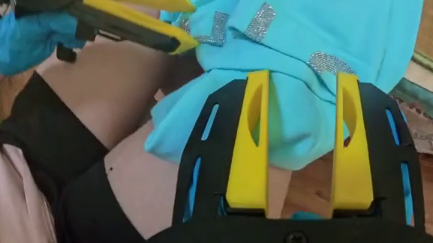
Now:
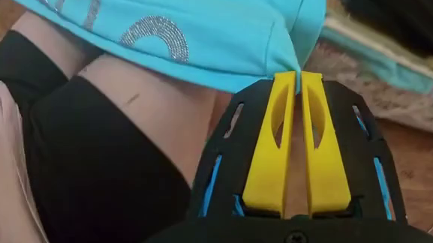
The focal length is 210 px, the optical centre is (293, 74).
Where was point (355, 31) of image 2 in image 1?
out of view
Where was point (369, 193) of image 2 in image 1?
on the gripper
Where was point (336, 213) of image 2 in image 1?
on the gripper
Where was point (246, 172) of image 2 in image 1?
on the gripper
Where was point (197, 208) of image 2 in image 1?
on the gripper
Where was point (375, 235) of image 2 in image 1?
on the gripper
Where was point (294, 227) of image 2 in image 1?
on the gripper
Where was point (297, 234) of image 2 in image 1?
on the gripper
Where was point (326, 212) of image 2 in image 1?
on the gripper
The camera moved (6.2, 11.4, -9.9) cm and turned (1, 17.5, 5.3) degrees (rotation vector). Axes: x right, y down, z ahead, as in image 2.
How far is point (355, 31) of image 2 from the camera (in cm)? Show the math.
In image 1: out of view, so can't triangulate
Depth ~ 41.6 cm
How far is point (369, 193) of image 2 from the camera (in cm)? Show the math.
In image 1: it moves with the camera, so can't triangulate
Depth ~ 5.9 cm
